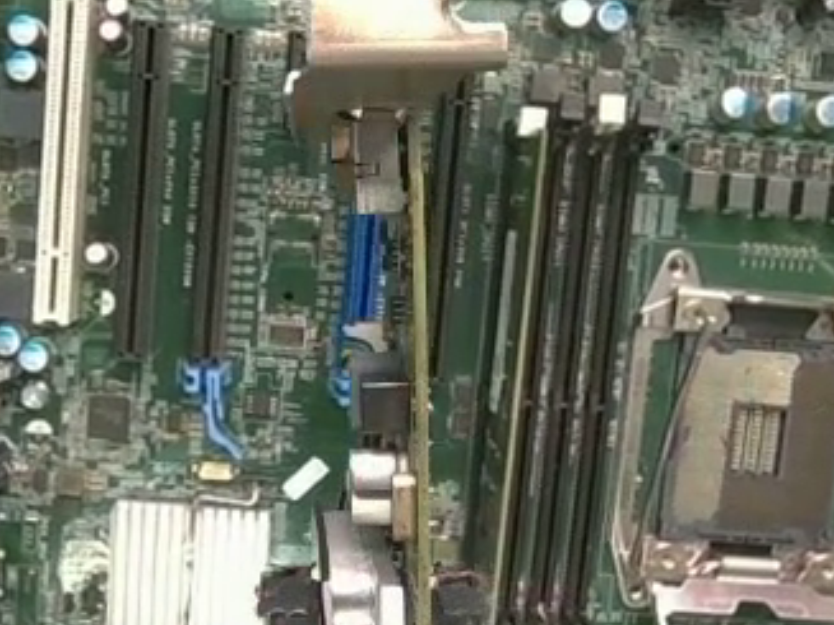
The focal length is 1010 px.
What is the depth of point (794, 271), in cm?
27.9
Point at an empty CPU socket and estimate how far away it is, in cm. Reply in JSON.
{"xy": [751, 434], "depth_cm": 28.3}
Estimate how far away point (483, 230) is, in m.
0.276
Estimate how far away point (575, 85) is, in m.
0.273
